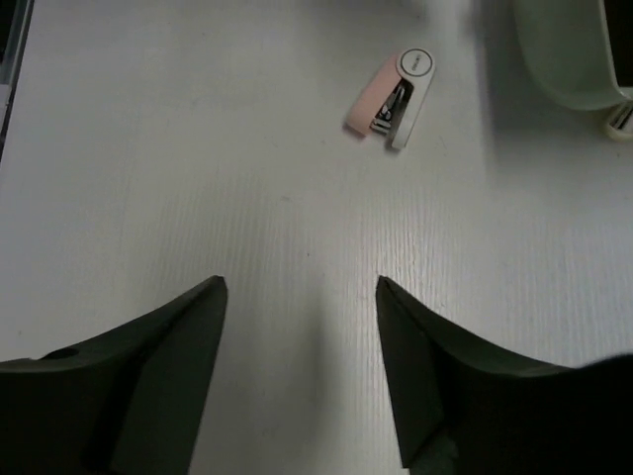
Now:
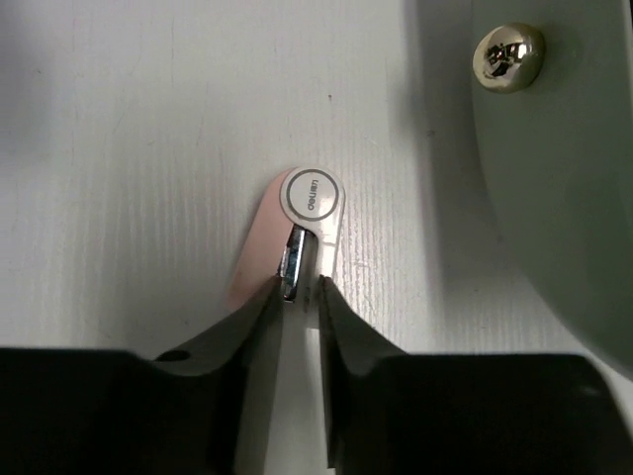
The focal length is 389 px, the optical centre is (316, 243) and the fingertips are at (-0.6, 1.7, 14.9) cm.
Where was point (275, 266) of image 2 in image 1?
[382, 102]
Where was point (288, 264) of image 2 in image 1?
[388, 105]
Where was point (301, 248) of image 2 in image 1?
[398, 95]
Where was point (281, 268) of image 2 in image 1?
[385, 107]
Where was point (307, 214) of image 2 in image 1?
[411, 72]
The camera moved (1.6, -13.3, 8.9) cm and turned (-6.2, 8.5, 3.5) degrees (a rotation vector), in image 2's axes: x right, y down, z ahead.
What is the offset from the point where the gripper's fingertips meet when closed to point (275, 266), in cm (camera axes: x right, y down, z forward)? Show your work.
In image 1: (382, 102)
Lens distortion: small
Corrected for the turn = (382, 102) rotated by (6.2, -8.5, -3.5) degrees = (315, 52)
Disparity in y = 52 - 266 = -214 px
Pixels from centre = 52 - 243 = -191 px
Depth = (focal length * move down - pixels from centre * move ahead) / disparity = (389 * (-13.3) - (-191) * 8.9) / (-214) = (-5173.7 - (-1699.9)) / (-214) = -3473.8 / (-214) = 16.2 cm
Right of the camera = (x - centre x) * depth / focal length = (275 - 316) * 16.2 / 389 = -1.7 cm
Down from the camera = (y - centre y) * depth / focal length = (266 - 243) * 16.2 / 389 = 1.0 cm
From the fingertips = (right, down, depth) - fingertips = (-1.7, 1.0, 16.2) - (-0.6, 1.7, 14.9) = (-1.1, -0.7, 1.3) cm
Between the fingers? maybe
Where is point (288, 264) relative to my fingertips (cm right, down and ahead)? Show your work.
In image 1: (388, 105)
Lens distortion: small
Corrected for the turn = (388, 105) rotated by (6.2, -8.5, -3.5) degrees = (321, 55)
Disparity in y = 55 - 264 = -209 px
Pixels from centre = 55 - 243 = -188 px
Depth = (focal length * move down - pixels from centre * move ahead) / disparity = (389 * (-13.3) - (-188) * 8.9) / (-209) = (-5173.7 - (-1673.2)) / (-209) = -3500.5 / (-209) = 16.7 cm
Right of the camera = (x - centre x) * depth / focal length = (288 - 316) * 16.7 / 389 = -1.2 cm
Down from the camera = (y - centre y) * depth / focal length = (264 - 243) * 16.7 / 389 = 0.9 cm
From the fingertips = (right, down, depth) - fingertips = (-1.2, 0.9, 16.7) - (-0.6, 1.7, 14.9) = (-0.6, -0.8, 1.8) cm
Between the fingers? no
